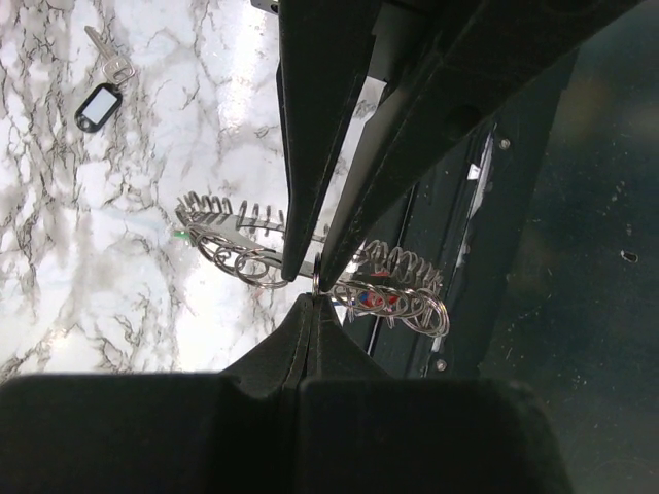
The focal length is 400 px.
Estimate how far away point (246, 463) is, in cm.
4.8
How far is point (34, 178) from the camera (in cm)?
35.8
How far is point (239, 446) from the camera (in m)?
0.044
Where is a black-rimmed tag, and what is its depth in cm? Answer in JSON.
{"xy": [101, 103], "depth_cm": 35.4}
